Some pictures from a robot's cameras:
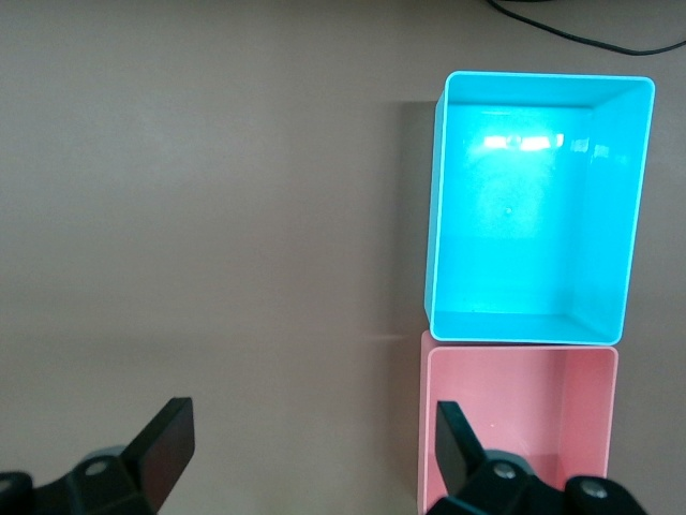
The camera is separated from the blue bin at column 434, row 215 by 53.4 centimetres.
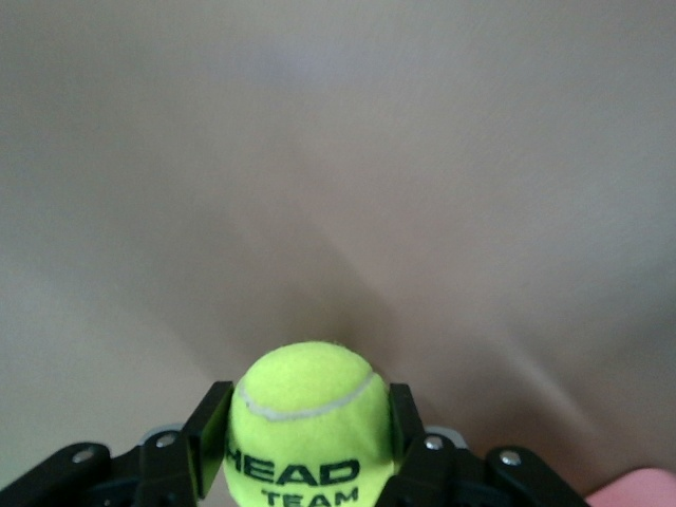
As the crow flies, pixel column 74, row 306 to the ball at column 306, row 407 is 14.2 centimetres.
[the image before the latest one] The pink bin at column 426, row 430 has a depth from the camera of 57.8 centimetres.
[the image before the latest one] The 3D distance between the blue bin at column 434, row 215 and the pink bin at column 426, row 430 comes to 30.0 centimetres.
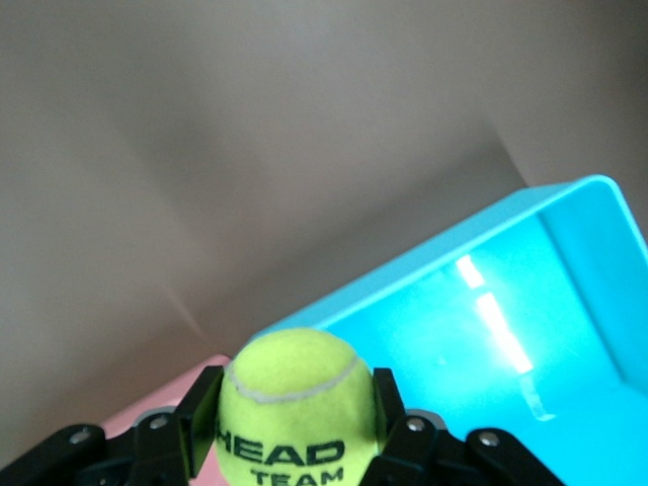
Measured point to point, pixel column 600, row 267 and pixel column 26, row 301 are 52.8 centimetres apart.
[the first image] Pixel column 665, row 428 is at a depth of 63.6 centimetres.
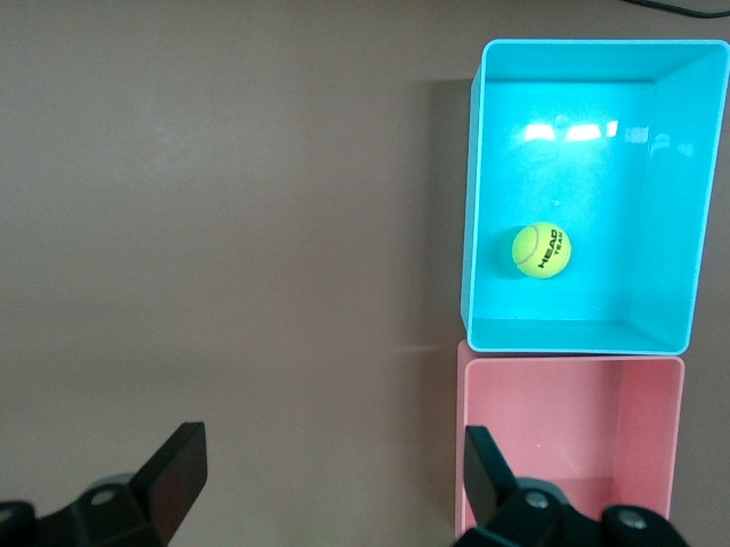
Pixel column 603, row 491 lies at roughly 61.2 centimetres from the camera.
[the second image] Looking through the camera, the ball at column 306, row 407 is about 12.6 centimetres away.
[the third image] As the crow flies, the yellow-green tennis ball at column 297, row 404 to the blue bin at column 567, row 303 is 34.1 centimetres.
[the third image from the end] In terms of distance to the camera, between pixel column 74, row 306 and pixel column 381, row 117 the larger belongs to pixel column 74, row 306.
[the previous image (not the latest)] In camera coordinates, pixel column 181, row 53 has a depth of 34.3 centimetres.
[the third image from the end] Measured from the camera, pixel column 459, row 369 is 17.4 centimetres away.
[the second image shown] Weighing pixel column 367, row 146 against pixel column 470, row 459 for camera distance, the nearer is pixel column 470, row 459.
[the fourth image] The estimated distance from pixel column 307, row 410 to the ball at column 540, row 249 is 36.9 centimetres.
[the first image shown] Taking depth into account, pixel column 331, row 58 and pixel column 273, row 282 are 32.5 centimetres apart.
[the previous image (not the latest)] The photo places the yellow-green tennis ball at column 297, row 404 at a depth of 12.9 centimetres.
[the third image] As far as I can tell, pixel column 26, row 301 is 38.7 centimetres from the camera.
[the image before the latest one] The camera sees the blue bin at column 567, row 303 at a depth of 37.1 centimetres.
